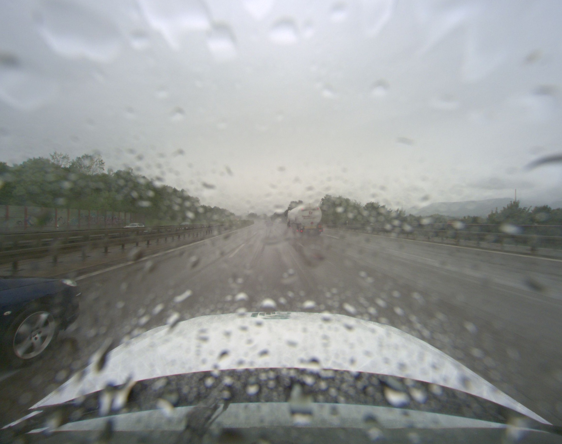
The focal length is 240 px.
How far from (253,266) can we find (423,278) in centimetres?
507

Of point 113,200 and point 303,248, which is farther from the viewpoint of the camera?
point 113,200

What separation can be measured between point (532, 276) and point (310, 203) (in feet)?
58.3

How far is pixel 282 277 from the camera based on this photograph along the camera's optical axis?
22.7 feet

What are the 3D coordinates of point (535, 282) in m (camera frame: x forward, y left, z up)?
(6.02, -5.91, -1.38)

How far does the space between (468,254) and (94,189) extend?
74135 mm

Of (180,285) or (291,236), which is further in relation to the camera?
(291,236)

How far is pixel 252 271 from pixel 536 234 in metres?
13.1

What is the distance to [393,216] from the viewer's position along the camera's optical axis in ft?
184

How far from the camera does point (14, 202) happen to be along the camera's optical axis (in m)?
35.7

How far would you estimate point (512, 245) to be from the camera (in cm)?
1264

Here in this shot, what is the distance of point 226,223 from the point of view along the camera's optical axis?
43.7 metres

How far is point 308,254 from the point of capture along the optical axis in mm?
23332

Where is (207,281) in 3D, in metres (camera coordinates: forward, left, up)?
(6.51, 2.00, -1.58)

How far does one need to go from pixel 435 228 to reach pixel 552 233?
735 centimetres

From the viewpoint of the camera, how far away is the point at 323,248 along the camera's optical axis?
2324 cm

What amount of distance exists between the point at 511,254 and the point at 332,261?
13.4m

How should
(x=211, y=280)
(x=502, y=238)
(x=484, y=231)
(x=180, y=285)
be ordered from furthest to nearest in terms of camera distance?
(x=484, y=231) > (x=502, y=238) > (x=211, y=280) > (x=180, y=285)

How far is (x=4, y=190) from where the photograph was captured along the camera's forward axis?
1656 inches

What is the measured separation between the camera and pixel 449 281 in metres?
6.26

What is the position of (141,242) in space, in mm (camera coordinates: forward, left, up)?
(13097, 7710, -1118)

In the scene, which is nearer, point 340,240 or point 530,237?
point 530,237

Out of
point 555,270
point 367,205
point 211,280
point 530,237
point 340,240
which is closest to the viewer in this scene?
point 211,280
